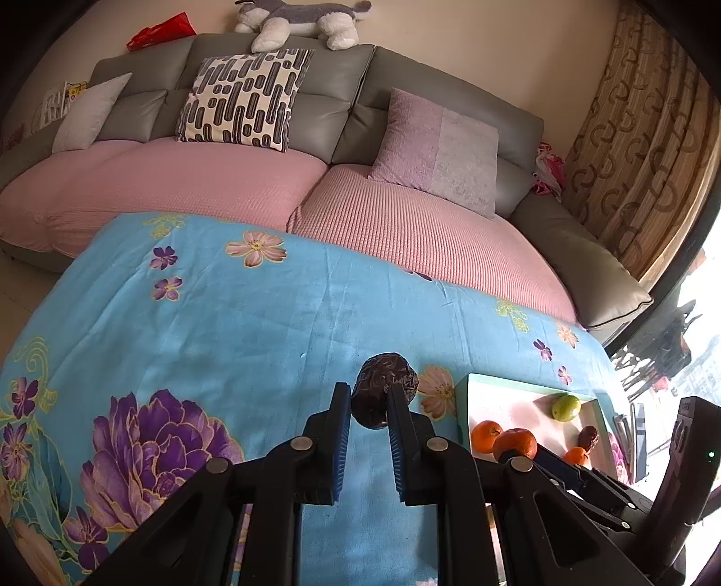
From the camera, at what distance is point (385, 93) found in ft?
2.474

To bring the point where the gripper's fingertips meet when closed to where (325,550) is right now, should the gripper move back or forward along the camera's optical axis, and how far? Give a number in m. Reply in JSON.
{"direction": "forward", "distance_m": 0.026}

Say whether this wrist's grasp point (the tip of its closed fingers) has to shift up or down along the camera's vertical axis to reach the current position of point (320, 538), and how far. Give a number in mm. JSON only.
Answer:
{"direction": "down", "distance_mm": 137}

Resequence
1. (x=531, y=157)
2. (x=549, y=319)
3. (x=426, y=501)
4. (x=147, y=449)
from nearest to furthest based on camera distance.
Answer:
1. (x=426, y=501)
2. (x=147, y=449)
3. (x=549, y=319)
4. (x=531, y=157)

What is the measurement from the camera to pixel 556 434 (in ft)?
0.963

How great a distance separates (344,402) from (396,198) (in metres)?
0.614

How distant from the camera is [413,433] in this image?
0.086 m

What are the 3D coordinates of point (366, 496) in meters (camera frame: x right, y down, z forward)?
(0.001, 0.150, 0.199)

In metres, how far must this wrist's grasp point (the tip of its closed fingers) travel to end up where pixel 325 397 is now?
0.136

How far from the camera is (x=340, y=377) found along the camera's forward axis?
27.6 cm

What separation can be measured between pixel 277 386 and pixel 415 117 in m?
0.823

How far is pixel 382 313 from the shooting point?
1.156ft

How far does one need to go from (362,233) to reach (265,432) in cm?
38.5

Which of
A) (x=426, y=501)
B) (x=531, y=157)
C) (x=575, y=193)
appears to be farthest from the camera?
(x=575, y=193)

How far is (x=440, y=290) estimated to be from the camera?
42.7cm

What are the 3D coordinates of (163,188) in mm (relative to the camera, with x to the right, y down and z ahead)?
(-418, -268, 414)

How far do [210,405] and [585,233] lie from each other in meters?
1.114

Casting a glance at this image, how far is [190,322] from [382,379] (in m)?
0.232

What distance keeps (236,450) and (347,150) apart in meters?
0.927

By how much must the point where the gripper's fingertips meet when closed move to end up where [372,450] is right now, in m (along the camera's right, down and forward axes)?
(0.007, 0.085, 0.100)

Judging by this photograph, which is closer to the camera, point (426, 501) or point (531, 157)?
point (426, 501)

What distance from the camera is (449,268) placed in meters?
0.509

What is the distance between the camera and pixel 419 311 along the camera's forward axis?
37.6 cm

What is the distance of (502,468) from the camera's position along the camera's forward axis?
0.070 metres

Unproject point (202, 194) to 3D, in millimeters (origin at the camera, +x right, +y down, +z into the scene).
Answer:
(-320, -242, 434)

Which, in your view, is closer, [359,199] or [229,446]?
[229,446]
